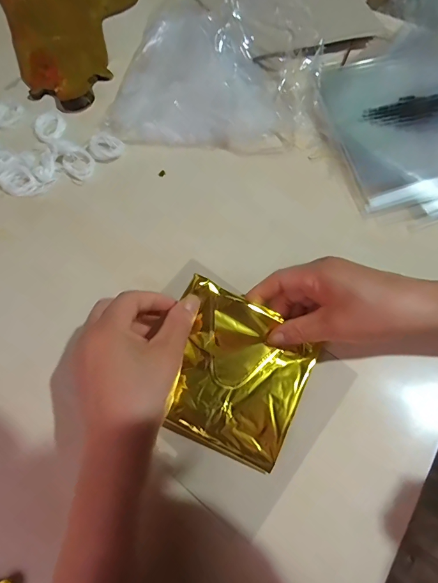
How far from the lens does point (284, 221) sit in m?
0.379

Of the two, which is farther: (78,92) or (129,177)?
(78,92)

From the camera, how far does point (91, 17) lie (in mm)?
528

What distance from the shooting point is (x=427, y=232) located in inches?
14.73

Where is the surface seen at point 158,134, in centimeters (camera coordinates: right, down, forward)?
(-7.2, -18.7, 43.3)

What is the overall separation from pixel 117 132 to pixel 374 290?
35.0cm

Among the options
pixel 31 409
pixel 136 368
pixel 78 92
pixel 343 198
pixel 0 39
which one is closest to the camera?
pixel 136 368

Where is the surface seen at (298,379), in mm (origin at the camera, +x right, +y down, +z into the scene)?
(68, 76, 304)

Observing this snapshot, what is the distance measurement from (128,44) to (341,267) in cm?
44.5

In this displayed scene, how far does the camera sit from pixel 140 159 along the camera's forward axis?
1.383 feet

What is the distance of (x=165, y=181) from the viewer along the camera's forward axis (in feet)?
1.343

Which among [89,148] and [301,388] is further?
[89,148]

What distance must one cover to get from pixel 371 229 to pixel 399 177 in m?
0.065

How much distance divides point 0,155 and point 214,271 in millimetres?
294

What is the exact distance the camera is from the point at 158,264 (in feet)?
1.205

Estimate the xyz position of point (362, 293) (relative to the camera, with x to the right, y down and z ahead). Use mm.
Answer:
(105, 1, 261)

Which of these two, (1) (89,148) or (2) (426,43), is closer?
(1) (89,148)

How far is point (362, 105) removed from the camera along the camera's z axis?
16.91 inches

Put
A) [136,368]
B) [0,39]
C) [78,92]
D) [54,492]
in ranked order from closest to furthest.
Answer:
[136,368]
[54,492]
[78,92]
[0,39]

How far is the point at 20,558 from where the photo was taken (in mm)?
264

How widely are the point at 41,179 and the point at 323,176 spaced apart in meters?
0.320

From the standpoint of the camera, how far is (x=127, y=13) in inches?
20.74

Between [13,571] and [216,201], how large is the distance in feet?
1.207
